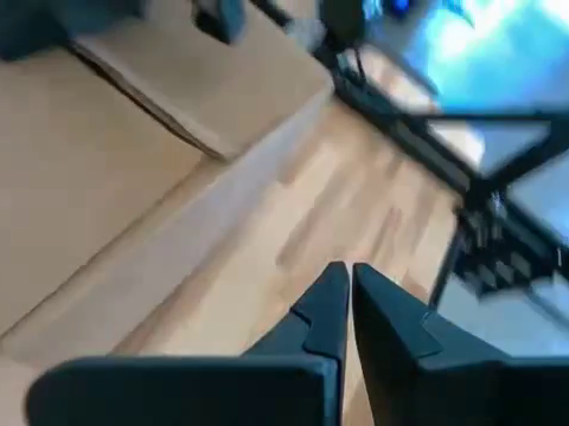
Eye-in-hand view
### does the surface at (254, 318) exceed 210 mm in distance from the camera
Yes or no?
yes

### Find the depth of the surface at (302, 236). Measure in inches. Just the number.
21.2

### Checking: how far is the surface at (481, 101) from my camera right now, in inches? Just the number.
85.9

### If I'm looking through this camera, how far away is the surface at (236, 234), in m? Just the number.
0.506

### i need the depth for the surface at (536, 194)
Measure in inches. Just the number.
78.3

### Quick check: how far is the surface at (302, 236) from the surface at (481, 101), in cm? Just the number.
212.1

